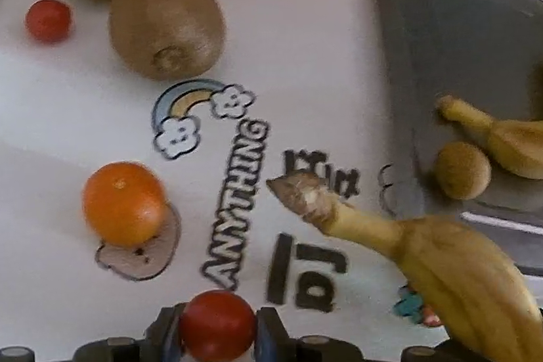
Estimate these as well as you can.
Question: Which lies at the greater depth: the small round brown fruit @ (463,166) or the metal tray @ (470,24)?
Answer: the metal tray

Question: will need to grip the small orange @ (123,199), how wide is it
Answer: 32 millimetres

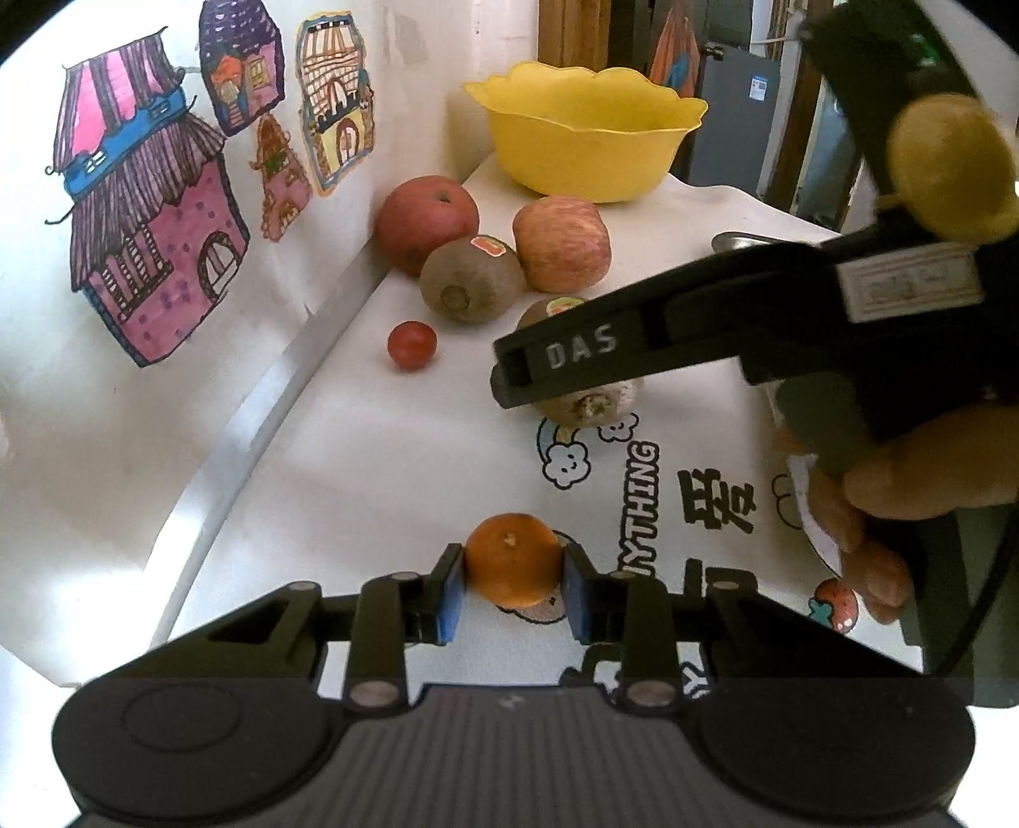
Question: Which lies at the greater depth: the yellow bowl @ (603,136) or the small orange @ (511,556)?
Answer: the yellow bowl

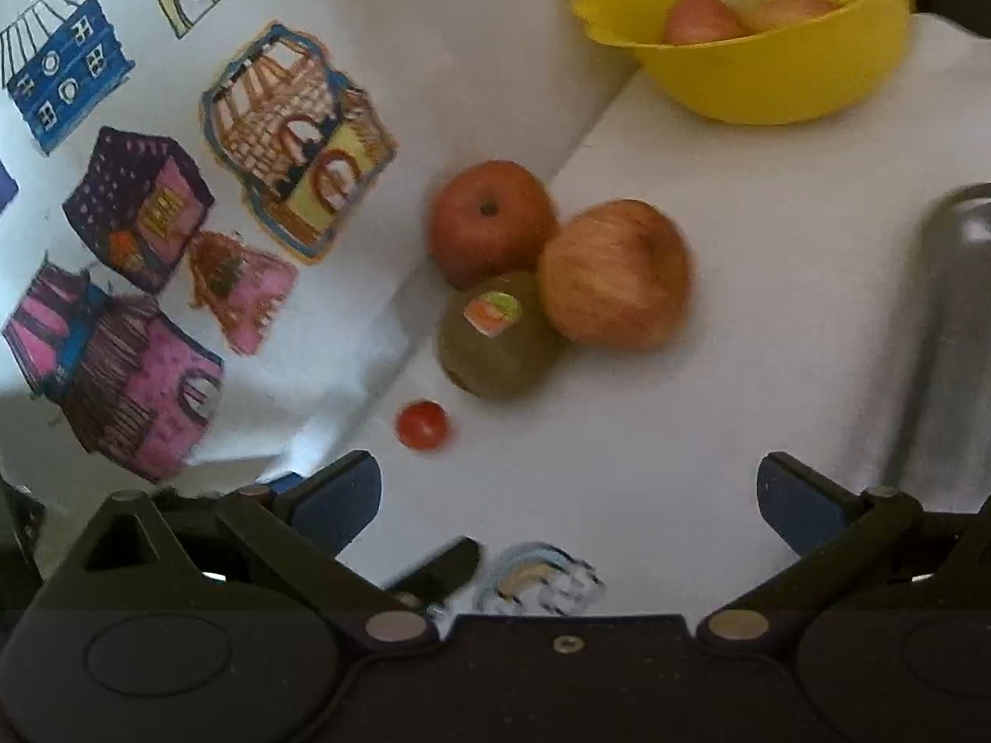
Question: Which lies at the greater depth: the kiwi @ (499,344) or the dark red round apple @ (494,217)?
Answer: the dark red round apple

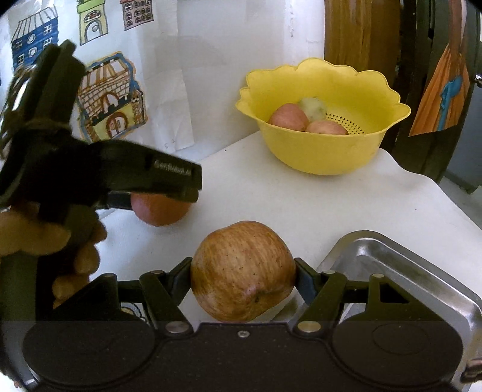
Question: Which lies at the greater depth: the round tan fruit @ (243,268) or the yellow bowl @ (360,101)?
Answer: the yellow bowl

